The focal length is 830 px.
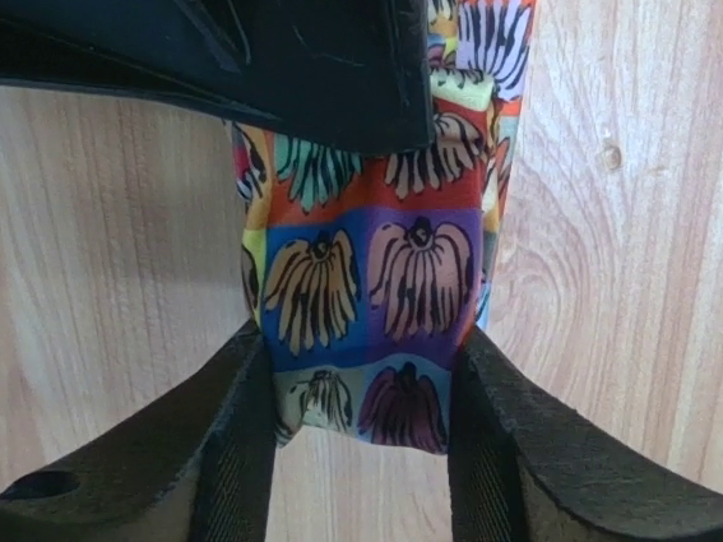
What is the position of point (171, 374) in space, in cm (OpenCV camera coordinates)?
(-3.8, 2.1, 16.8)

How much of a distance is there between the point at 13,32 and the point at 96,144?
0.179 ft

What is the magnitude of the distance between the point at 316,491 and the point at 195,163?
7.8 cm

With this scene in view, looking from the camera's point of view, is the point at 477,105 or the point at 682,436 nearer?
the point at 477,105

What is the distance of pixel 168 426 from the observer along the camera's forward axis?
0.09 meters

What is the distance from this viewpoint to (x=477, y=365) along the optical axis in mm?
116

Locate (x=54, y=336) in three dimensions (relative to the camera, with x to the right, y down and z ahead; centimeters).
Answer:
(-6.0, 1.3, 16.2)

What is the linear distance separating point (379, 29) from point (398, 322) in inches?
1.82

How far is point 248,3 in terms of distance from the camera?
9.2cm

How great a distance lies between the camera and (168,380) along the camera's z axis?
0.17 meters

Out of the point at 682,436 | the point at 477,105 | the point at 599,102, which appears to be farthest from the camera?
the point at 682,436

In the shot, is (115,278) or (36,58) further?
(115,278)

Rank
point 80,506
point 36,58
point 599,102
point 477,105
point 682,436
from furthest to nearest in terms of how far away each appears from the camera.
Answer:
point 682,436 → point 599,102 → point 477,105 → point 36,58 → point 80,506

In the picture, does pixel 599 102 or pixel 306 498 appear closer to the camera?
pixel 599 102

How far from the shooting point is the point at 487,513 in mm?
98

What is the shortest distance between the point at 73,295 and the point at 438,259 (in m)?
0.07

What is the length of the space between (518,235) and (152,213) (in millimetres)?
69

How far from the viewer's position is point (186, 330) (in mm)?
163

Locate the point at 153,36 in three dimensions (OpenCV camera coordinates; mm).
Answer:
(-24, -28, 96)

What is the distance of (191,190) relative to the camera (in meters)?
0.15

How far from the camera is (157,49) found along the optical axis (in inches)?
3.88

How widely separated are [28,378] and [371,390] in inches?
3.08

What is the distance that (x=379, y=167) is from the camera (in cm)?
12.4
